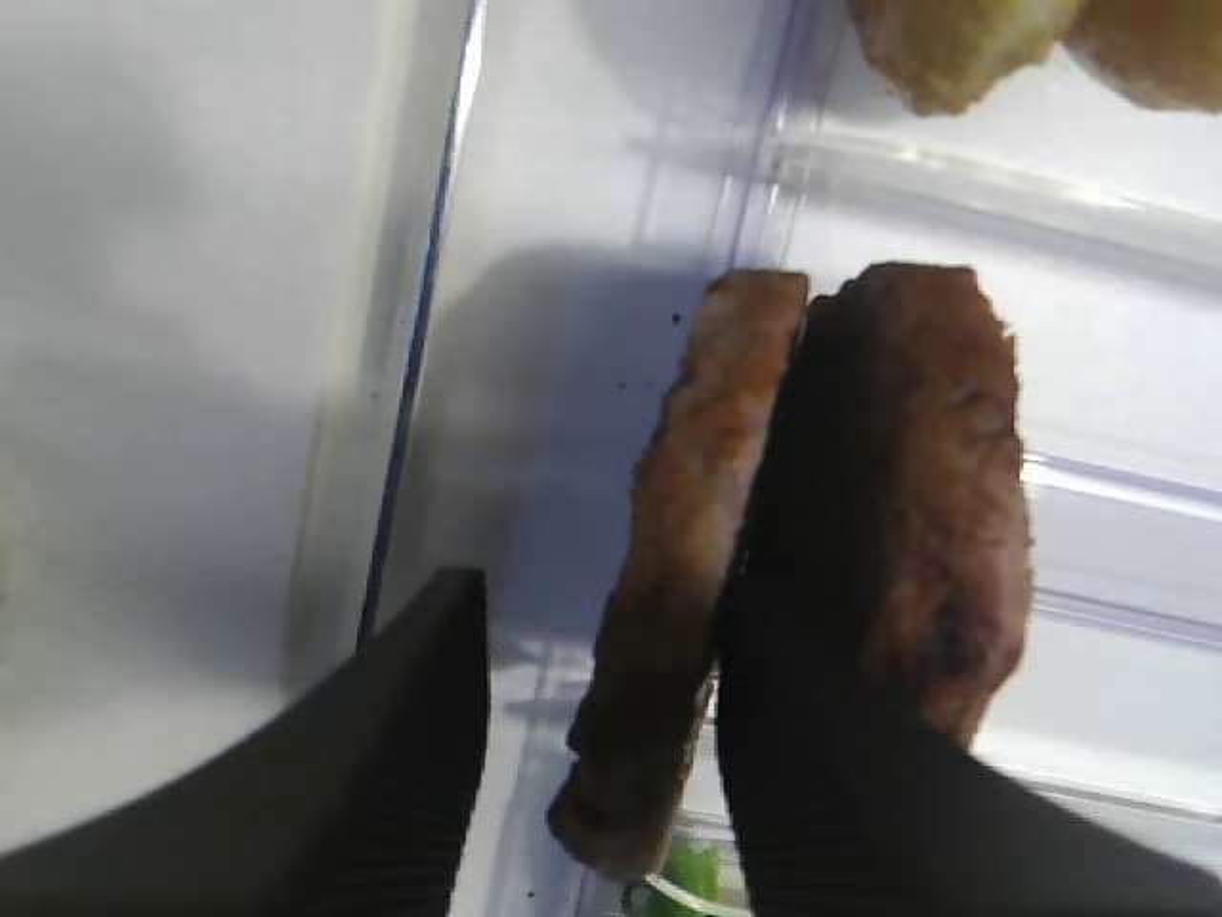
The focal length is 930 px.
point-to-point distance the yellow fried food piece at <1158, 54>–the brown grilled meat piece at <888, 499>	2.7 in
